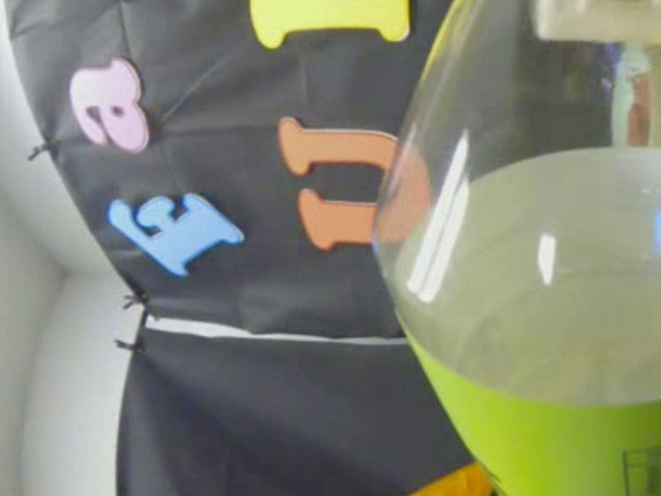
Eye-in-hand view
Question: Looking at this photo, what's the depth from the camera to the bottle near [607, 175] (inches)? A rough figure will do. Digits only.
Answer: 2

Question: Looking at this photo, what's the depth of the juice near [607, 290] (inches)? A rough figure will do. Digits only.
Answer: 2

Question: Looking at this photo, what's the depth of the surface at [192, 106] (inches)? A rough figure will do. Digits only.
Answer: 39

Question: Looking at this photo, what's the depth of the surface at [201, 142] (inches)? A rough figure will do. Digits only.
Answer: 42

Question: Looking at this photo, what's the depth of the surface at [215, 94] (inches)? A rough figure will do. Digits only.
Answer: 38

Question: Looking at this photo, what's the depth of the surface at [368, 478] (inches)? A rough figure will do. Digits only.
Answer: 36

